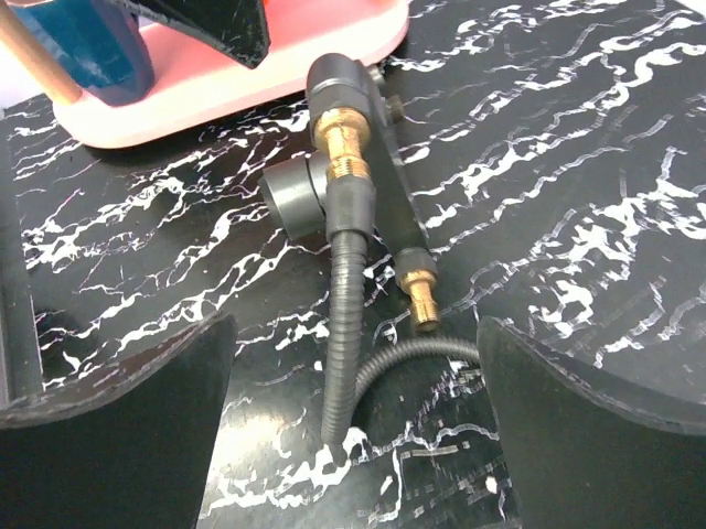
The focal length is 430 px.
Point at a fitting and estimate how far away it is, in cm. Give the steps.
Pixel: (342, 131)
Edges: (316, 144), (367, 142)
Size in pixels = √((367 − 316)² + (144 − 142)²) = 51 px
Real size ≈ 2.3 cm
Depth = focal length × real size / size in pixels = 430 × 2.3 / 51 = 19.4 cm
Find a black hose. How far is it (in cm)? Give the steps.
Pixel: (349, 245)
Edges: (329, 339), (360, 340)
Size in pixels = √((360 − 329)² + (340 − 339)²) = 31 px
Real size ≈ 1.3 cm
Depth = focal length × real size / size in pixels = 430 × 1.3 / 31 = 18.0 cm
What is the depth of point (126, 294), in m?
0.364
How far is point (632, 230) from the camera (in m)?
0.332
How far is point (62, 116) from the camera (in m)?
0.443
